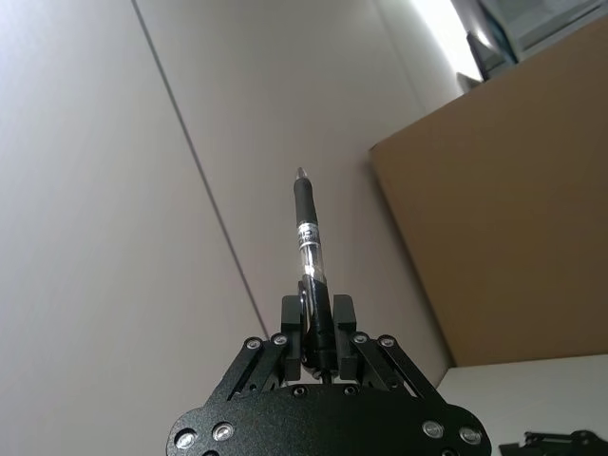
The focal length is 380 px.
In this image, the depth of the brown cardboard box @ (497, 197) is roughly 67.8 cm.
